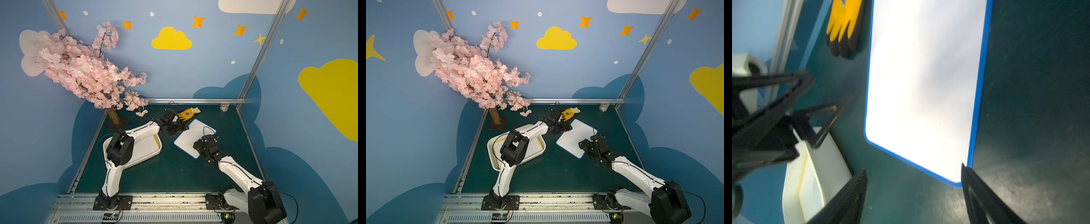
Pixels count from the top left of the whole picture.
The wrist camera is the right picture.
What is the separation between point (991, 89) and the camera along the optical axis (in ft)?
0.466

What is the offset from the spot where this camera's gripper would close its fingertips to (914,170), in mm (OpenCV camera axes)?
(6, 44, 105)

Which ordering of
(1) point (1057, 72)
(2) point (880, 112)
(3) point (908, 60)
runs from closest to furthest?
(1) point (1057, 72)
(3) point (908, 60)
(2) point (880, 112)

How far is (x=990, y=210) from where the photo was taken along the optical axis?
0.063 m

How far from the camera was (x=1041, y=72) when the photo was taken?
11.9 centimetres

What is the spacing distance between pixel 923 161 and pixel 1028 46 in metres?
0.177

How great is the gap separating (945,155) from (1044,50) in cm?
14.6

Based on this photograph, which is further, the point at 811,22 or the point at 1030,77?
the point at 811,22

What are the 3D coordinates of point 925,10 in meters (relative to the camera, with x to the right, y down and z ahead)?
(0.023, -0.136, 0.190)

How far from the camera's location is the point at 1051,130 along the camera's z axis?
0.377 ft

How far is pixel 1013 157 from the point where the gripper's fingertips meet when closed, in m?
0.112

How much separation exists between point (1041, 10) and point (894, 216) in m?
0.326

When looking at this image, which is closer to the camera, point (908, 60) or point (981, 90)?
point (981, 90)

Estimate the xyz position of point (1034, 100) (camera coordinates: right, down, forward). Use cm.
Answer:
(12.1, -0.5, 12.1)

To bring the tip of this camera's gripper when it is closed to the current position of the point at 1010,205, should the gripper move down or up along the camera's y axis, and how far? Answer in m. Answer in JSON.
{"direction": "down", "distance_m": 0.046}

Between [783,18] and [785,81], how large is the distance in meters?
0.390

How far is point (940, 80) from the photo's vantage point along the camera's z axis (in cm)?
17.6

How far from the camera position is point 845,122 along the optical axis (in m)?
0.324

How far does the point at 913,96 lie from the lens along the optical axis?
20.2 cm

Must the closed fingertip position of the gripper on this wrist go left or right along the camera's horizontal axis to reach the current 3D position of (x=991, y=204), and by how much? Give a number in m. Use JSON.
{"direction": "right", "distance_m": 0.040}

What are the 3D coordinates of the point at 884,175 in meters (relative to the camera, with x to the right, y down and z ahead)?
(-0.050, 0.122, 0.239)

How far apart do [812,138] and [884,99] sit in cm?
12.9

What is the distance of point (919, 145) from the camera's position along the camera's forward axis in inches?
7.65

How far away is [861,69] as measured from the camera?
0.931 feet

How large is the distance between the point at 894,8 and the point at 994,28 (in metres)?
0.174

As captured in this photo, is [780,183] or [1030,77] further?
[780,183]

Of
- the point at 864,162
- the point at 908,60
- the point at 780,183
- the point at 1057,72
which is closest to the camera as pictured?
the point at 1057,72
